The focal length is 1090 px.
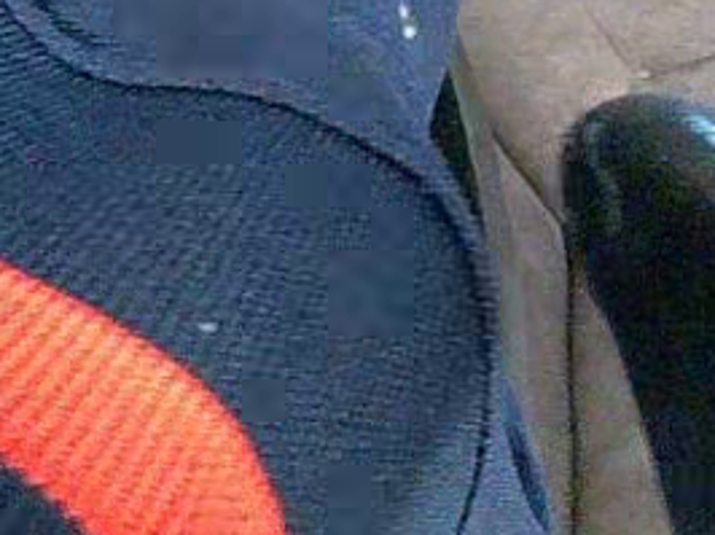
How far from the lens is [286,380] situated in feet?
0.270

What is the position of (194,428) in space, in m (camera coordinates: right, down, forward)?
(-0.010, 0.010, 0.066)

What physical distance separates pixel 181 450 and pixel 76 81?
0.034m

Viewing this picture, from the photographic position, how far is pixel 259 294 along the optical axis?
8.5cm

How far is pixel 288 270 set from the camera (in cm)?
9.0

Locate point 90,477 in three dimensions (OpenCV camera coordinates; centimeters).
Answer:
(-1.6, 1.3, 6.6)

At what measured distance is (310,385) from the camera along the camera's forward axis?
0.086 meters

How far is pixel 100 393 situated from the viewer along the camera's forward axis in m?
0.064

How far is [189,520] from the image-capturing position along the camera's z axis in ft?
0.218

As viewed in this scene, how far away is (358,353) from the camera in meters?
0.095

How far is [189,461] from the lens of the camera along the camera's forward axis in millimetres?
65

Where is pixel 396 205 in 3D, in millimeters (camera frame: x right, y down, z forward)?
(3, -6, 99)

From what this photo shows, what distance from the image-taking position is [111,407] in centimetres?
6.4
